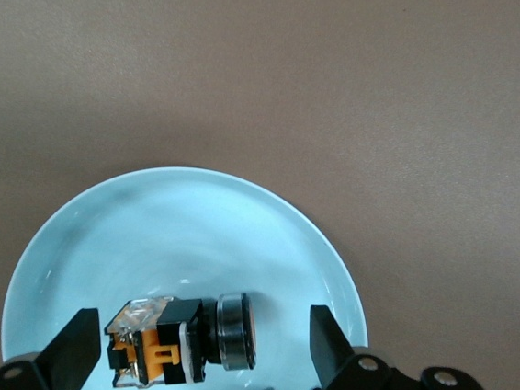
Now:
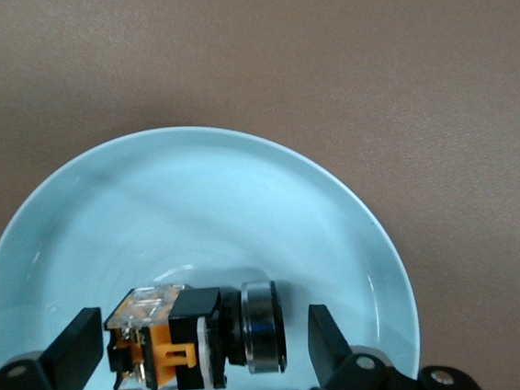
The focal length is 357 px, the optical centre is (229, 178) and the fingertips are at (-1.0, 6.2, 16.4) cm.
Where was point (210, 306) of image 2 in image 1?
[191, 314]
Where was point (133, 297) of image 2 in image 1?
[130, 307]
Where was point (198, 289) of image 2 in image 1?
[184, 300]
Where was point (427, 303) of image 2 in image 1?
[379, 310]
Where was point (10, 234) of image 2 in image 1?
[27, 255]
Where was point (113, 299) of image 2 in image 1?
[113, 308]
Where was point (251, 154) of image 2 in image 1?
[227, 187]
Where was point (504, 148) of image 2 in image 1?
[437, 178]
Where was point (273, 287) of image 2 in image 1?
[244, 298]
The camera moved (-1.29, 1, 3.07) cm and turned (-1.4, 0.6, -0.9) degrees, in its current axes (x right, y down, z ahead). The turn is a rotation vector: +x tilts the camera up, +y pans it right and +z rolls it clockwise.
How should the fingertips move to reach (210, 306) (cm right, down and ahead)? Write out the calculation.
Match in image 1: (191, 314)
Lens distortion: small
Without the rotation = (191, 314) rotated by (1.4, -0.6, 0.9) degrees = (186, 304)
Parallax in x = 186 - 210 = -24 px
Pixels from centre = 186 - 229 = -43 px
Depth = (focal length * move right - pixels from centre * move ahead) / parallax = (357 * (-1.29) - (-43) * 3.07) / (-24) = (-460.53 - (-132.01)) / (-24) = -328.52 / (-24) = 13.7 cm
Right of the camera = (x - centre x) * depth / focal length = (210 - 229) * 13.7 / 357 = -0.7 cm
Down from the camera = (y - centre y) * depth / focal length = (306 - 178) * 13.7 / 357 = 4.9 cm
Offset = (right, down, depth) - fingertips = (-0.7, 4.9, 13.7) - (-1.0, 6.2, 16.4) = (0.3, -1.3, -2.7) cm
Between the fingers? maybe
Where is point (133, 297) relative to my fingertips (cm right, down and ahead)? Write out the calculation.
Match in image 1: (130, 307)
Lens distortion: small
Without the rotation = (130, 307) rotated by (1.4, -0.6, 0.9) degrees = (125, 296)
Parallax in x = 125 - 133 = -8 px, too small to triangulate
Depth by eye ~ 15.2 cm
Right of the camera = (x - centre x) * depth / focal length = (133 - 229) * 15.2 / 357 = -4.1 cm
Down from the camera = (y - centre y) * depth / focal length = (297 - 178) * 15.2 / 357 = 5.1 cm
Offset = (right, down, depth) - fingertips = (-4.1, 5.1, 15.2) - (-1.0, 6.2, 16.4) = (-3.1, -1.1, -1.2) cm
Between the fingers? maybe
